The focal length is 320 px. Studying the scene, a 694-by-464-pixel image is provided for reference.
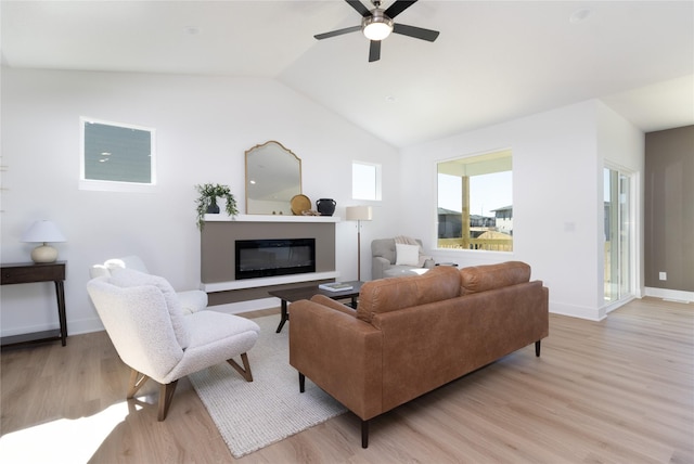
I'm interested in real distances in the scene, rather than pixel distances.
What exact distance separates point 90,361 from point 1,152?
2.35 metres

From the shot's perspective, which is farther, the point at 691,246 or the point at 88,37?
the point at 691,246

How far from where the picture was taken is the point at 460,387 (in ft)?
7.79

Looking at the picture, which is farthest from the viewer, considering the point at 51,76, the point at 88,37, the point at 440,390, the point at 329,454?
the point at 51,76

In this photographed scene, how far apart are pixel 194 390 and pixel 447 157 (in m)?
5.17

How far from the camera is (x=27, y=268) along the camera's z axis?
3053mm

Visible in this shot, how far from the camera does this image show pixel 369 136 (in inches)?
244

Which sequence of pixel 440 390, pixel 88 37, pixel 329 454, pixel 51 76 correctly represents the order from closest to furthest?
1. pixel 329 454
2. pixel 440 390
3. pixel 88 37
4. pixel 51 76

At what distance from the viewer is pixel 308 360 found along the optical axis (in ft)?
6.82

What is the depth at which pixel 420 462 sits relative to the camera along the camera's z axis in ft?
5.28

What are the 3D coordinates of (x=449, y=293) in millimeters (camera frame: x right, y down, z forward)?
(670, 401, 2113)

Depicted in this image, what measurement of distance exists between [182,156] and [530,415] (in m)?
4.52

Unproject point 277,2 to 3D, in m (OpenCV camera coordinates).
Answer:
(-0.64, -2.11, 2.97)

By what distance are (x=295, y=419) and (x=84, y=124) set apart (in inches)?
157

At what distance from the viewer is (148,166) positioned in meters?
4.07

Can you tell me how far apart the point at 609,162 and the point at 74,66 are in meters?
6.64

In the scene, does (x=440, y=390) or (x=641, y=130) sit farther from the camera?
(x=641, y=130)

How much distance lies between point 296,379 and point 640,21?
426cm

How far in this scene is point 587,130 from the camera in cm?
411

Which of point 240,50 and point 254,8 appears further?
point 240,50

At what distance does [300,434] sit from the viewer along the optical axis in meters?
1.84

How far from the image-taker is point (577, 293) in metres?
4.21

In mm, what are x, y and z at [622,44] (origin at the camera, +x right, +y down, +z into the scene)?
(2693, -1825, 3152)
